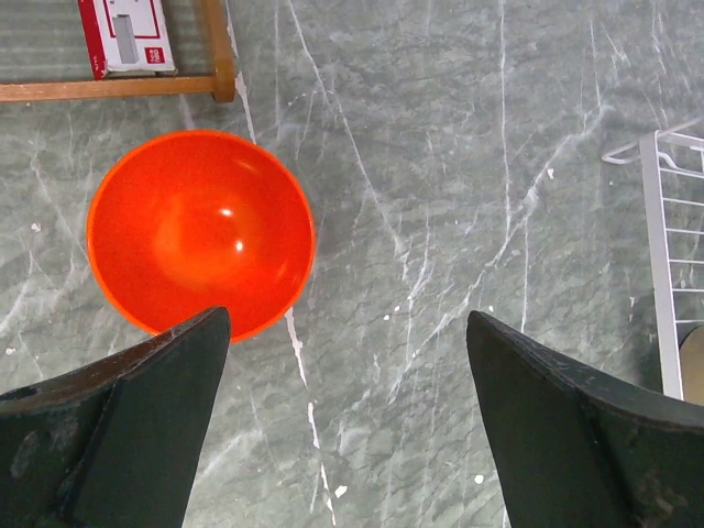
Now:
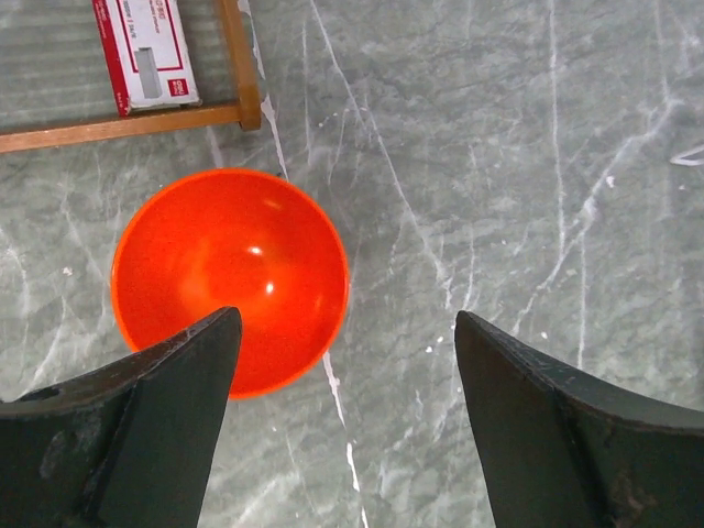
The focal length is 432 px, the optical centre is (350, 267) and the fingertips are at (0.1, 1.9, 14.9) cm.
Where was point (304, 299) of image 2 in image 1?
[271, 261]
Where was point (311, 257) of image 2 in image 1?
[280, 222]
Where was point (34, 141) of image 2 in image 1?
[7, 94]
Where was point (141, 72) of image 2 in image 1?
[118, 37]
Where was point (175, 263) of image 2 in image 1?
[147, 220]
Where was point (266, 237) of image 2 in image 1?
[237, 199]
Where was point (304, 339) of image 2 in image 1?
[269, 297]
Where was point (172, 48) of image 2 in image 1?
[149, 18]
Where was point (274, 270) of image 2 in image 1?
[244, 231]
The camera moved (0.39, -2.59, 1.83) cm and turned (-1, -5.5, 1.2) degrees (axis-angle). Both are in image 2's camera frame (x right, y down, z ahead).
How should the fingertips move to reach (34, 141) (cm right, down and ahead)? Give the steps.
Same point in image 1: (7, 94)
Lens distortion: small
Corrected for the turn = (7, 94) rotated by (1, 5.5, -1.2) degrees = (65, 104)
Parallax in y = 104 - 141 = -37 px
Pixels from centre = 104 - 267 = -163 px
Depth = (focal length * move down - pixels from centre * move ahead) / parallax = (432 * (-2.59) - (-163) * 1.83) / (-37) = (-1118.88 - (-298.29)) / (-37) = -820.59 / (-37) = 22.2 cm
Right of the camera ~ -16.5 cm
Down from the camera ~ -6.6 cm
From the fingertips = (right, down, depth) - fingertips = (-16.5, -6.6, 22.2) - (0.1, 1.9, 14.9) = (-16.6, -8.5, 7.3) cm
Is that point where the fingertips would close? no
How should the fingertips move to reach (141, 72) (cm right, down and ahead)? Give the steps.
Same point in image 1: (118, 37)
Lens distortion: small
Corrected for the turn = (118, 37) rotated by (1, 5.5, -1.2) degrees = (163, 42)
Parallax in y = 42 - 72 = -30 px
Pixels from centre = 42 - 267 = -225 px
Depth = (focal length * move down - pixels from centre * move ahead) / parallax = (432 * (-2.59) - (-225) * 1.83) / (-30) = (-1118.88 - (-411.75)) / (-30) = -707.13 / (-30) = 23.6 cm
Right of the camera ~ -11.6 cm
Down from the camera ~ -10.8 cm
From the fingertips = (right, down, depth) - fingertips = (-11.6, -10.8, 23.6) - (0.1, 1.9, 14.9) = (-11.7, -12.7, 8.7) cm
Is that point where the fingertips would close? no
